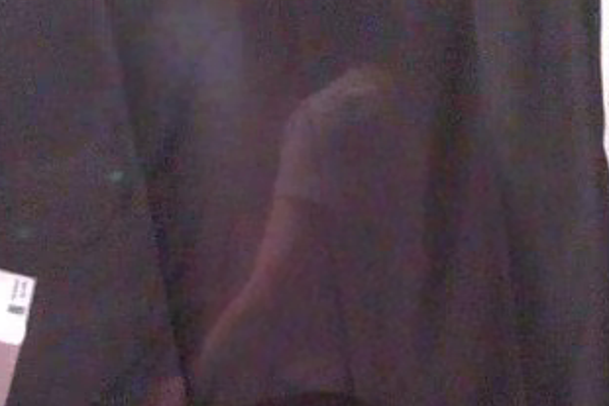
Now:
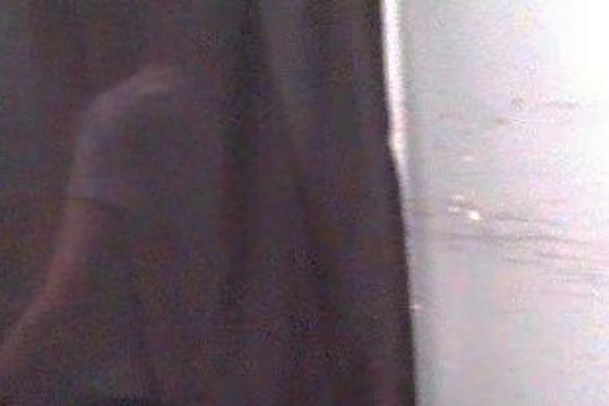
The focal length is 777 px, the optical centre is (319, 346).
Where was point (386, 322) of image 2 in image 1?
[587, 325]
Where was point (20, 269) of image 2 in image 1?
[232, 265]
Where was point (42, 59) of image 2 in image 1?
[261, 66]
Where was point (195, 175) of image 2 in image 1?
[399, 175]
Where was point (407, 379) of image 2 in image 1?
[607, 385]
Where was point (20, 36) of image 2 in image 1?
[243, 45]
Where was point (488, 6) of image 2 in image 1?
out of view
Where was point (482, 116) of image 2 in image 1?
out of view
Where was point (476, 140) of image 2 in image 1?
out of view
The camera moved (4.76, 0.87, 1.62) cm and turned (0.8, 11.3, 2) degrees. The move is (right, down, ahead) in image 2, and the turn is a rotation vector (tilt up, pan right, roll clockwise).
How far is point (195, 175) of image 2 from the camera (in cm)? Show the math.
Match in image 1: (399, 175)
Lens distortion: small
With the camera's turn undone = (399, 175) rotated by (-0.8, -11.3, -2) degrees = (239, 186)
Disparity in x = 239 − 195 = 44 px
Pixels from centre = 239 − 319 = -80 px
Depth = (focal length × move right − pixels from centre × move ahead) ÷ disparity = (777 × 4.76 − (-80) × 1.62) ÷ 44 = (3698.52 − (-129.6)) ÷ 44 = 3828.12 ÷ 44 = 87.0 cm
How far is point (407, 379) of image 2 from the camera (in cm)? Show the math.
Match in image 1: (607, 385)
Lens distortion: small
With the camera's turn undone = (607, 385) rotated by (-0.8, -11.3, -2) degrees = (444, 387)
Disparity in x = 444 − 407 = 37 px
Pixels from centre = 444 − 319 = 125 px
Depth = (focal length × move right − pixels from centre × move ahead) ÷ disparity = (777 × 4.76 − 125 × 1.62) ÷ 37 = (3698.52 − 202.5) ÷ 37 = 3496.02 ÷ 37 = 94.5 cm
